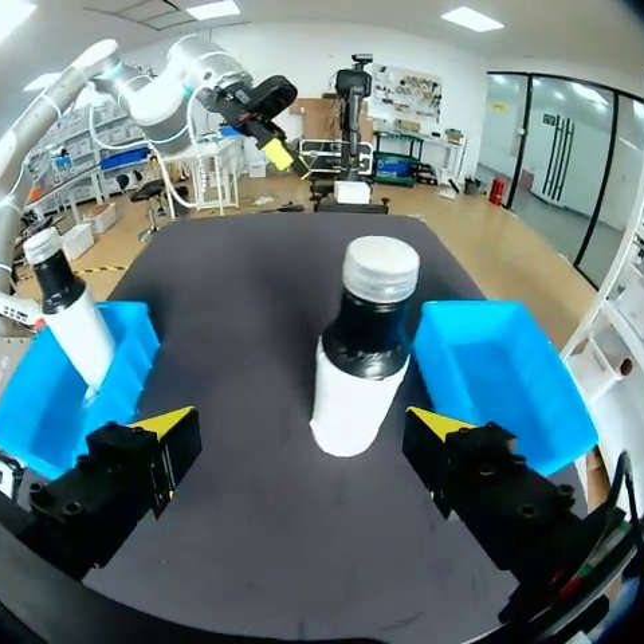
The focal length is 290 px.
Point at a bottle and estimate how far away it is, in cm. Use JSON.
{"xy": [364, 349], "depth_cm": 16.3}
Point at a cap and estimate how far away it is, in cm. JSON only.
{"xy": [381, 267], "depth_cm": 13.4}
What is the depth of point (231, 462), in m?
0.237
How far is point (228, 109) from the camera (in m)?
0.333
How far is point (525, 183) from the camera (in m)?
3.076
